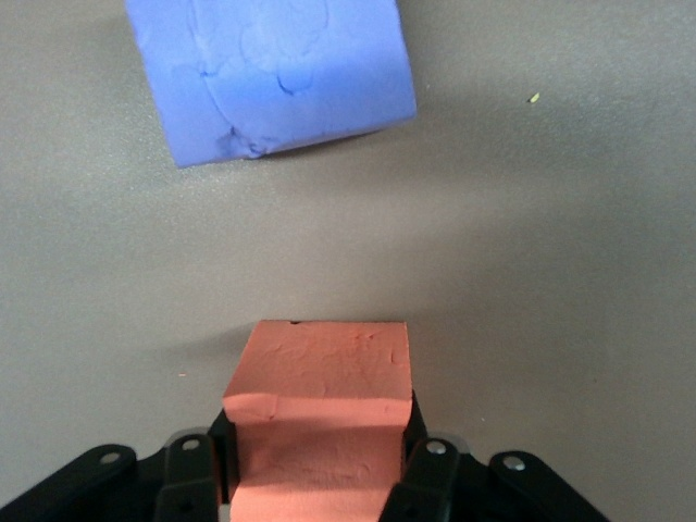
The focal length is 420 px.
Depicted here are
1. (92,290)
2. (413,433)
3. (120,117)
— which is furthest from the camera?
(92,290)

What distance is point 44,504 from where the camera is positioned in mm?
93

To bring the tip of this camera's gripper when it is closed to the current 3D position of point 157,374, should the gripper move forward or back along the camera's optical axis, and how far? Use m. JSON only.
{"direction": "forward", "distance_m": 0.023}

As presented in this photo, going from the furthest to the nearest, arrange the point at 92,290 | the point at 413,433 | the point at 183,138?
the point at 92,290, the point at 413,433, the point at 183,138

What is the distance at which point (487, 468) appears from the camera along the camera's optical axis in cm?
11.3

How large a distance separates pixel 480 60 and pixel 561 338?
11.7 centimetres

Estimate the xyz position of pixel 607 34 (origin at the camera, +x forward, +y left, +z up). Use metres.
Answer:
(0.146, -0.089, 0.081)

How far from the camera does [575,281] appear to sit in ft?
0.563

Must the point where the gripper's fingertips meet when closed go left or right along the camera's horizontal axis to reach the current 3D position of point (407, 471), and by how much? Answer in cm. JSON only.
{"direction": "right", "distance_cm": 2.4}

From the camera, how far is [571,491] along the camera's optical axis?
97mm

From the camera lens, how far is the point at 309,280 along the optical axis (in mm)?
174

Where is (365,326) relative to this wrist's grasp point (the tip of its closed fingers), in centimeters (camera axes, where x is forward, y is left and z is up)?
(0.8, -1.6, 3.7)

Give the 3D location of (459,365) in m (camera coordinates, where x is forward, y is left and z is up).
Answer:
(0.184, -0.047, -0.044)

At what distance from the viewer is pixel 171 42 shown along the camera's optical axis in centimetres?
9.5

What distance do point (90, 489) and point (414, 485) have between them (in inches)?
2.95

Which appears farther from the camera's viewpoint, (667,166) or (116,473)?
(667,166)

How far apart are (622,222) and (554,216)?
0.027 m

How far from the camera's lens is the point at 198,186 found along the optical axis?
0.164 metres

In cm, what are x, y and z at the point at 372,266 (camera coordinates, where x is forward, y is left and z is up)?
(17.2, -0.9, -0.1)

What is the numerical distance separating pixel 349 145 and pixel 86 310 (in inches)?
5.19

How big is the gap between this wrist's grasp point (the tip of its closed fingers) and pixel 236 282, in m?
0.068

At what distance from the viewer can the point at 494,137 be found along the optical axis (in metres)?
0.156

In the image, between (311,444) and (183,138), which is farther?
(311,444)

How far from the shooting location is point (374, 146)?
0.158 m

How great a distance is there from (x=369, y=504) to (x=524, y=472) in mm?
59

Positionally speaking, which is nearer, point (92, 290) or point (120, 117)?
point (120, 117)
